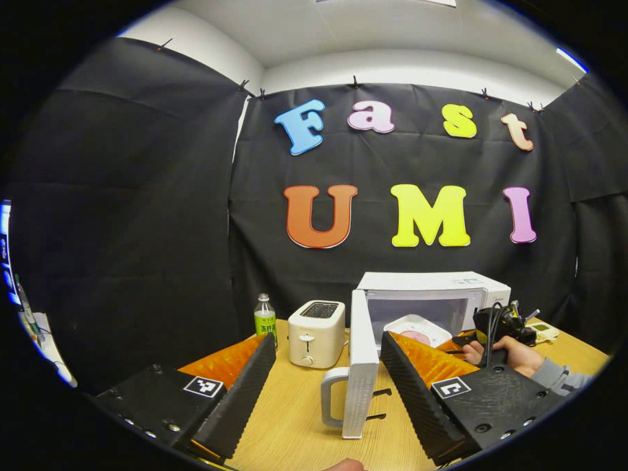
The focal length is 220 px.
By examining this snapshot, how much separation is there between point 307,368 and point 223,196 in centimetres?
80.2

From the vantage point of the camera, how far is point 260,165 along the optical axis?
3.116 feet

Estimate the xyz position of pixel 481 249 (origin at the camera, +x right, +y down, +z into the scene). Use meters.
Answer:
(0.679, 0.062, 0.710)

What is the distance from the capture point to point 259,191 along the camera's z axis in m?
0.934

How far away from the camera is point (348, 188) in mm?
896

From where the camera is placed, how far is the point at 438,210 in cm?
79.3

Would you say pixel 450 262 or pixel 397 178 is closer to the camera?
pixel 450 262

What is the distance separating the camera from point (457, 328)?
44.7 cm

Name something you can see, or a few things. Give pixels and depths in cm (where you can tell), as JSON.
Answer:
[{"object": "wooden table", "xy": [289, 428]}, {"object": "green-labelled bottle", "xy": [265, 318], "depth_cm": 53.7}, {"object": "white microwave", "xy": [434, 290], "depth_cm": 44.5}, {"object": "white toaster", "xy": [316, 323], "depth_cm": 46.1}]

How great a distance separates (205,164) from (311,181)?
1.558 feet

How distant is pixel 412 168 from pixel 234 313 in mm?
1079

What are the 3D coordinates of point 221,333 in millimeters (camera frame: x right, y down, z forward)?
(-417, 481, 823)

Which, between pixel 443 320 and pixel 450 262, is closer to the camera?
pixel 443 320

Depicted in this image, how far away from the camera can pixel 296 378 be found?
1.371 feet

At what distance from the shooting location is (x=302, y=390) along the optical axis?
0.370 meters

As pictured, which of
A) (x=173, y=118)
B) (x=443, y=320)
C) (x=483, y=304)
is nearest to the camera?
(x=483, y=304)

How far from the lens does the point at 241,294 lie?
929 millimetres

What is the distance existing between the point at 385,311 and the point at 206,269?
0.689 m
